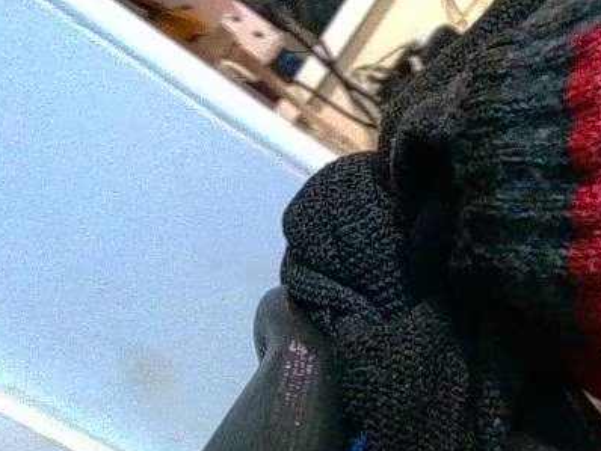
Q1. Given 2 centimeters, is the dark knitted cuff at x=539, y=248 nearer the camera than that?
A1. No

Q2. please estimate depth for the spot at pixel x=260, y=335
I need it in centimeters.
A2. About 8.7 centimeters

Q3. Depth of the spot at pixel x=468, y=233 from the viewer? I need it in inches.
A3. About 2.4 inches

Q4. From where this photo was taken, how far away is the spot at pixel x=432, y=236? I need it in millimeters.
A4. About 74 millimeters

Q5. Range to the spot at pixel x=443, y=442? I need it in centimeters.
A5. About 6.3 centimeters

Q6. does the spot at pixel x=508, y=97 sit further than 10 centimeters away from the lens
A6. No

